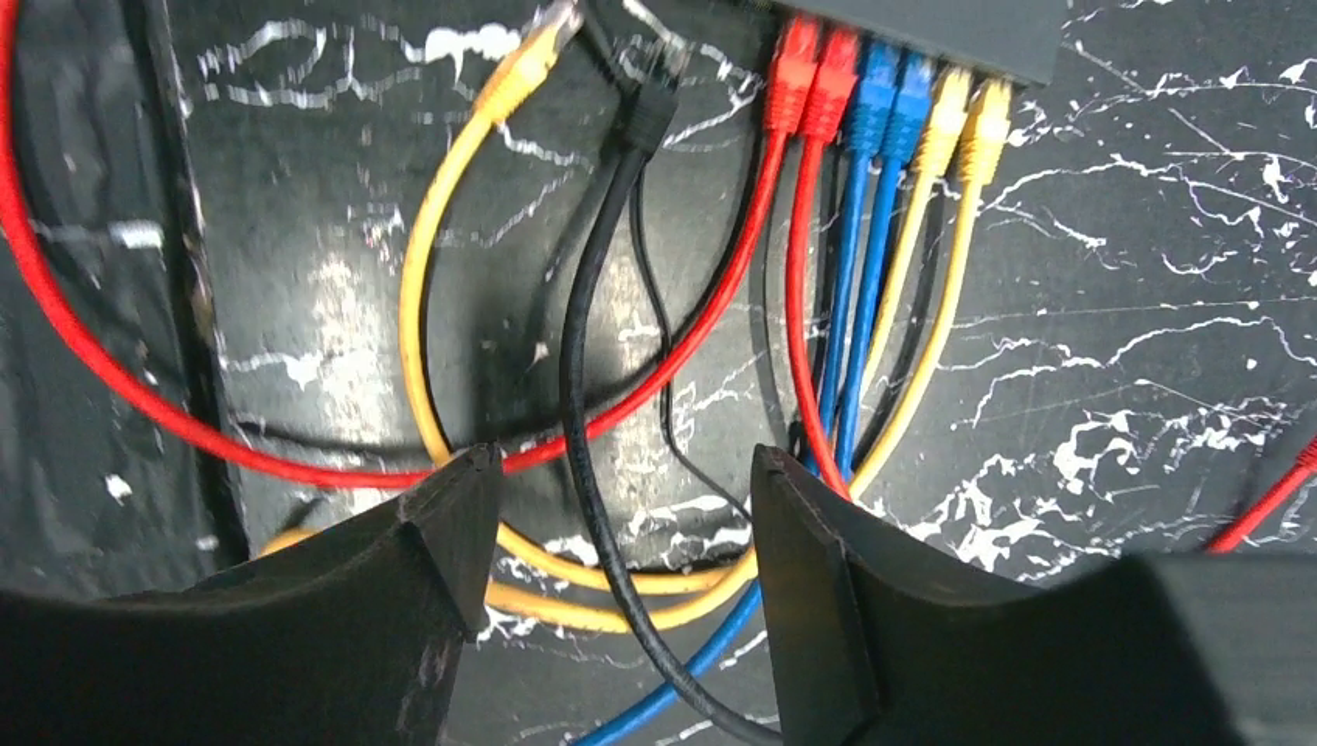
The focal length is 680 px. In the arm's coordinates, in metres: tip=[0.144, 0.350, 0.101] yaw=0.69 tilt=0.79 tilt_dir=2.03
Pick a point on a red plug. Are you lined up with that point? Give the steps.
Red plug: at (792, 69)
Where the gripper would land if lowered straight down: (583, 411)
Error right in the image ~ 0.068 m
Error up in the image ~ 0.110 m
Image right, in the arm's axes = (cos(yaw), sin(yaw)) = (cos(0.69), sin(0.69)) = (0.771, 0.637)
Image up, in the arm's axes = (-sin(yaw), cos(yaw)) = (-0.637, 0.771)
Move = error right * image right + error up * image up = 0.068 * (0.771, 0.637) + 0.110 * (-0.637, 0.771) = (-0.018, 0.128) m
Target = tip + move = (0.144, 0.350) + (-0.018, 0.128) = (0.126, 0.478) m
Length of the move = sqrt((-0.018)**2 + 0.128**2) = 0.129 m
Lined up (within 0.02 m)? 0.129 >= 0.02, so no
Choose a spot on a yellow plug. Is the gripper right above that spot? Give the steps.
Yellow plug: at (948, 115)
Where the gripper would land if lowered straight down: (583, 411)
Error right in the image ~ 0.126 m
Error up in the image ~ 0.098 m
Image right, in the arm's axes = (cos(yaw), sin(yaw)) = (cos(0.69), sin(0.69)) = (0.771, 0.637)
Image up, in the arm's axes = (-sin(yaw), cos(yaw)) = (-0.637, 0.771)
Move = error right * image right + error up * image up = 0.126 * (0.771, 0.637) + 0.098 * (-0.637, 0.771) = (0.035, 0.156) m
Target = tip + move = (0.144, 0.350) + (0.035, 0.156) = (0.179, 0.506) m
Length of the move = sqrt(0.035**2 + 0.156**2) = 0.160 m
Lined up (within 0.02 m)? 0.160 >= 0.02, so no
